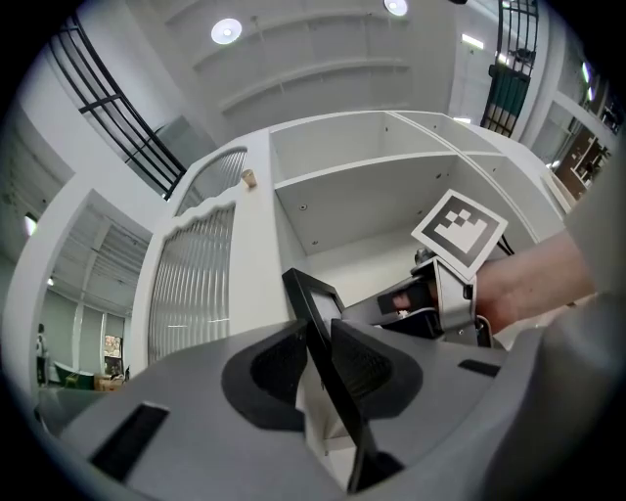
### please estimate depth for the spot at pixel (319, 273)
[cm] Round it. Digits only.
39

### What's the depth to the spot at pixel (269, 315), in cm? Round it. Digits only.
12

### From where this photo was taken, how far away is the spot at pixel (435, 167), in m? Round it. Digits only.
0.24

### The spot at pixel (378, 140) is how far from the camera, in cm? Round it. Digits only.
45

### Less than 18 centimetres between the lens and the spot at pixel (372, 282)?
No.

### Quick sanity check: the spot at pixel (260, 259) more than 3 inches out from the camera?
Yes.

